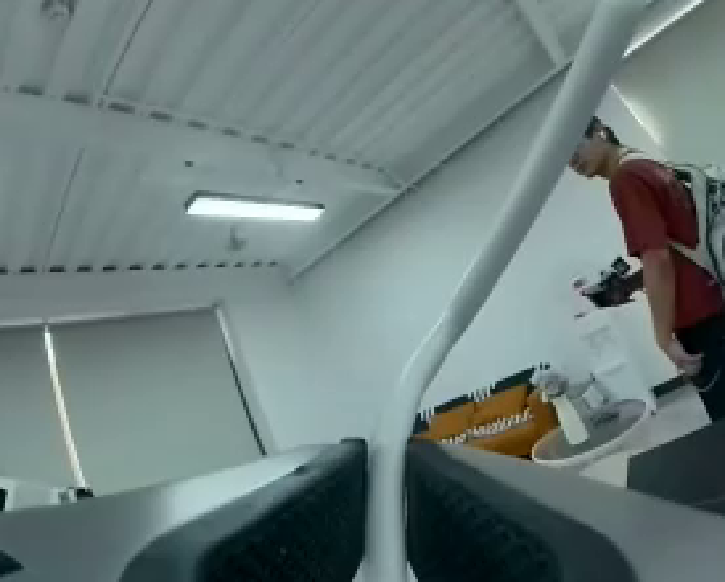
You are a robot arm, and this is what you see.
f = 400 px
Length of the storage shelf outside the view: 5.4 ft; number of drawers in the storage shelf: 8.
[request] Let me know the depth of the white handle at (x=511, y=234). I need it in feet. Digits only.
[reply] 0.3
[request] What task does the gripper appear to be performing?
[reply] Gripping a long, bent white rod
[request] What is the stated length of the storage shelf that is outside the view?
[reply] 5.4 ft
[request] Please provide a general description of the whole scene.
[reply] The photo shows a tilted view of a bright room with white walls, a ribbed white ceiling and a lit rectangular lamp. In the foreground, a gripper's dark pads hold a bent white rod. On the right, a person in a red shirt with a backpack stands near a round-edged surface and an orange item bearing white lettering.
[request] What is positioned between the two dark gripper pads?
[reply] A white rod
